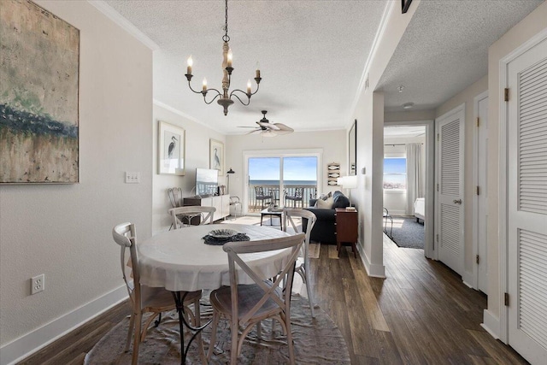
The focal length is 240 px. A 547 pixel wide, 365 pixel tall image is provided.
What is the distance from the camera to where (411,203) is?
7.57 metres

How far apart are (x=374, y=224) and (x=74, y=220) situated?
9.70ft

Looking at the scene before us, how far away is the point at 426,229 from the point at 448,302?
4.94 ft

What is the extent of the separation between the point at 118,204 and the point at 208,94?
2.66 m

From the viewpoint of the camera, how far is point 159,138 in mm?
4695

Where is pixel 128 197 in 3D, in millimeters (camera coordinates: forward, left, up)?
(2312, 1406, -149)

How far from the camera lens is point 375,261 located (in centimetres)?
288

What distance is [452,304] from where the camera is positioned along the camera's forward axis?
7.35ft

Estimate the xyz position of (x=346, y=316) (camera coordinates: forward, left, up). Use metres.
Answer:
(2.01, -0.62, -1.13)

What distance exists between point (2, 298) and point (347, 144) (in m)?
6.42

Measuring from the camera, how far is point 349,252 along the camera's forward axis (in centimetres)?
383

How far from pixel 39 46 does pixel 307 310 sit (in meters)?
2.79

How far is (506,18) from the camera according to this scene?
155 cm

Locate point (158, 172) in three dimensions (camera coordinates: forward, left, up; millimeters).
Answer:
(4703, 2269, 202)

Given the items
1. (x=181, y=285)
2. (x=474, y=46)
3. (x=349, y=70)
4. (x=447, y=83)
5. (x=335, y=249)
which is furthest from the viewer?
(x=335, y=249)

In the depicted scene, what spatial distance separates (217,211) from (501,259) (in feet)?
17.4

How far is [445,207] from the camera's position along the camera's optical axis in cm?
321

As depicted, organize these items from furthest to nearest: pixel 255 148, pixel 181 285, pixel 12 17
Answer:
pixel 255 148, pixel 12 17, pixel 181 285

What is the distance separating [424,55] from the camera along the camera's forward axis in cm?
203

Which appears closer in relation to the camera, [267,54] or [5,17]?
[5,17]

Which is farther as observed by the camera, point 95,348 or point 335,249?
point 335,249

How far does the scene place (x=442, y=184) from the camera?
3277mm

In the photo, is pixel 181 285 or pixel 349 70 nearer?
pixel 181 285
